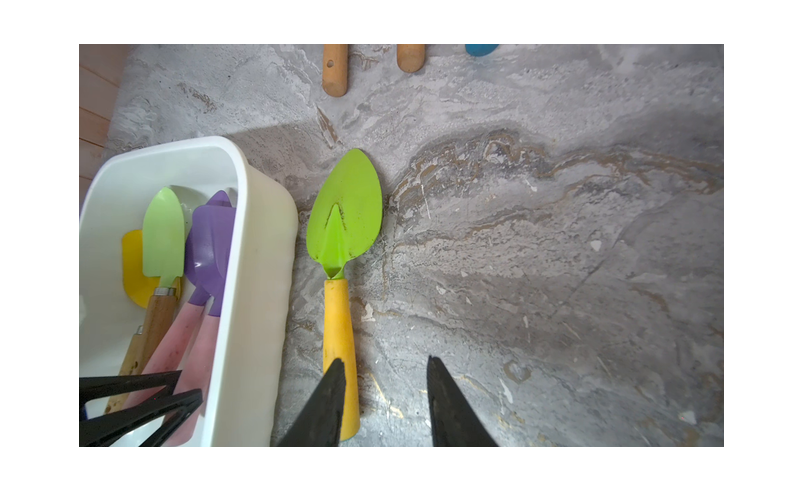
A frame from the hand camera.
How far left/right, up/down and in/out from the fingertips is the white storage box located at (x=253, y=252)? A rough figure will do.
left: 92 millimeters, up: 14 millimeters, forward: 70 millimeters
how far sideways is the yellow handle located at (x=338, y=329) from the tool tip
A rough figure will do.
left: 36 millimeters
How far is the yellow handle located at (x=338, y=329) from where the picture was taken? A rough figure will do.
158 millimeters
